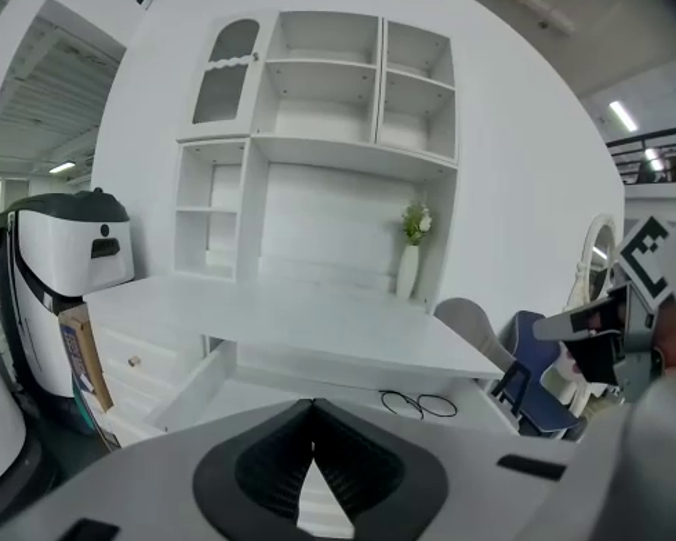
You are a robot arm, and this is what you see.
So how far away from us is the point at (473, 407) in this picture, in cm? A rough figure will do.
About 35 cm from the camera.
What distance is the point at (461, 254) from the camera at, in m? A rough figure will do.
Its depth is about 0.93 m.
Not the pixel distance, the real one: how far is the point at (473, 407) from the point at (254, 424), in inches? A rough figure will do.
Close to 19 in.
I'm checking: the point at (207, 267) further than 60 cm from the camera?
Yes
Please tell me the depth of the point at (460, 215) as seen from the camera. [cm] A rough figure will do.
Depth: 91 cm.
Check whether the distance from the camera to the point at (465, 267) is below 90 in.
Yes
